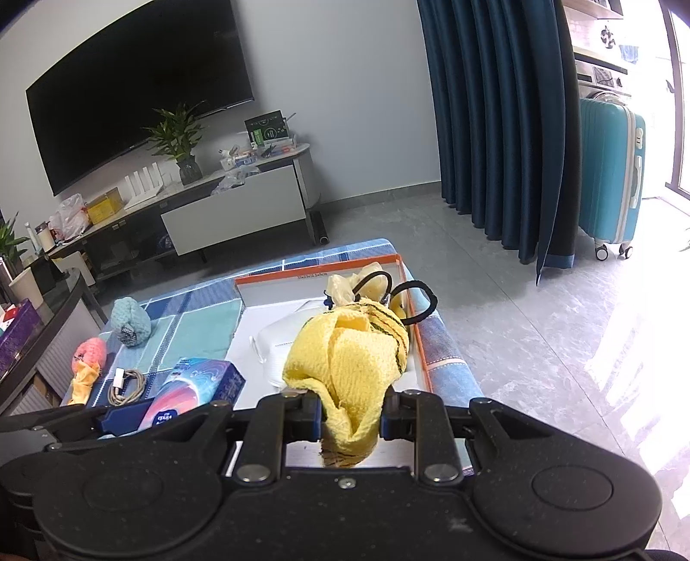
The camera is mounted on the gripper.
Input: Range to point column 397, row 54? Measure in centimetres. Answer in JSON.
Output: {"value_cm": 128.7}
Input: In three-dimensional space, how far apart are point column 351, row 186 and the bunched yellow cloth at column 349, row 362? Measure in centimetres. Answer in JSON.
Output: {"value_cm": 176.8}
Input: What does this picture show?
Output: It shows a black robotic gripper holding a yellow knitted item over a white tray on a plaid-covered surface in a living room.
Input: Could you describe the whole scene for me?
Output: A black gripper is holding a bunched yellow knitted item with black trim above a white tray with an orange-red rim, which sits on a blue plaid cloth along with yarn, a coiled cable and a colourful box. Behind it is a room with a shiny grey tiled floor, a large wall-mounted TV and a long low cabinet holding a plant and assorted items. On the right, a dark blue curtain hangs near a teal suitcase in a bright area.
Input: Tell me the distance from the viewpoint to point column 534, row 547. Measure in centimetres. Answer in JSON.
Output: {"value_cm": 3.3}
